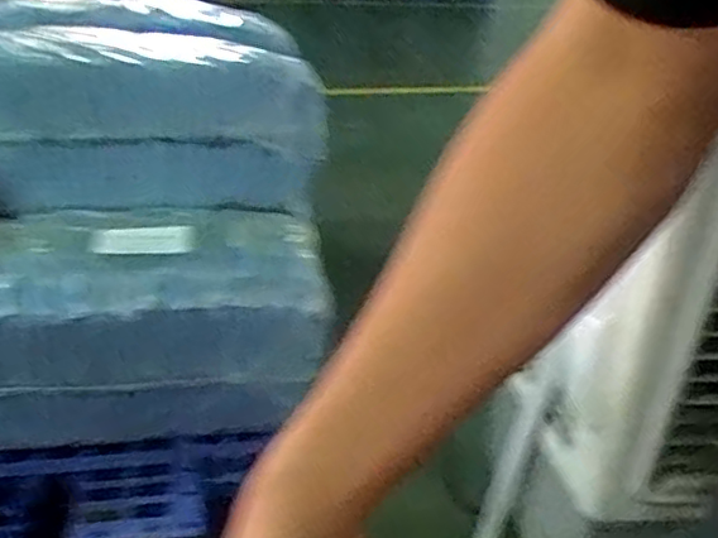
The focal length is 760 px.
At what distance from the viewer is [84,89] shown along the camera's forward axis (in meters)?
1.096

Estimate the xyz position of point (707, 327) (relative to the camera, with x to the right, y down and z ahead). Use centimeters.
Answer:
(34.6, 5.8, 76.1)

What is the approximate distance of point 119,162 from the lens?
1.128 meters

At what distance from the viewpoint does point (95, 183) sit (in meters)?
1.125

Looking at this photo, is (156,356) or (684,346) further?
(156,356)

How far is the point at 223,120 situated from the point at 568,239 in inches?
36.37

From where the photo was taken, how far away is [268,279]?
103.5cm

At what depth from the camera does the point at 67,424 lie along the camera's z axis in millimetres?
1011

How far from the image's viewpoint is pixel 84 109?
43.23 inches

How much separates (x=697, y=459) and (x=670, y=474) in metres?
0.033

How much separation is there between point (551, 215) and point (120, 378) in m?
0.802

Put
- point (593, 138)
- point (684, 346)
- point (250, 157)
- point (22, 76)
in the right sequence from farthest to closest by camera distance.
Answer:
point (250, 157), point (22, 76), point (684, 346), point (593, 138)

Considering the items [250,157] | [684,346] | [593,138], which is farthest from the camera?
[250,157]

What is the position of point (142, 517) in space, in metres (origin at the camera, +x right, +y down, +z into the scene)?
(-0.275, 0.315, 0.960)

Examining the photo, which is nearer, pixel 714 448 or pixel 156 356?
pixel 714 448

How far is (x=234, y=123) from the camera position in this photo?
45.90 inches

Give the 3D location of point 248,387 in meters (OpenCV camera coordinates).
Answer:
(-0.156, 0.166, 1.065)

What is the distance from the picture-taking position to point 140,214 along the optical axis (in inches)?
45.72

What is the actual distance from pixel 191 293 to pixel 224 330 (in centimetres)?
6.5

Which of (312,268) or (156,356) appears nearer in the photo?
(156,356)

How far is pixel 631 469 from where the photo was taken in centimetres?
82.4

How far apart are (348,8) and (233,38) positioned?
1.070 m

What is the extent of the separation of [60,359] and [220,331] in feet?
0.665
